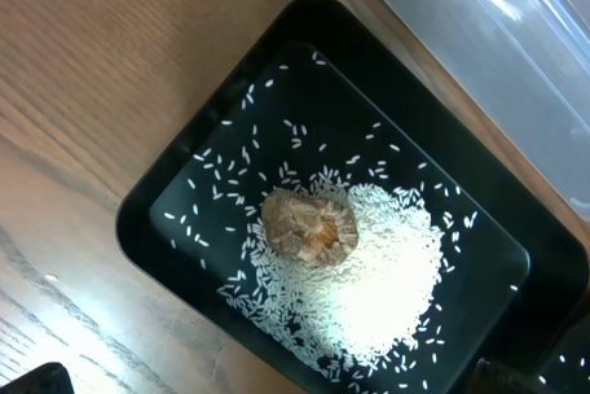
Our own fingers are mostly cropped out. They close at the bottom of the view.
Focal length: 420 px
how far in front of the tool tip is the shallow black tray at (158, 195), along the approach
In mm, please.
about 172 mm
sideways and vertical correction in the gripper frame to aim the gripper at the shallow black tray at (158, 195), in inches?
left: 2.7 in, then down: 0.8 in
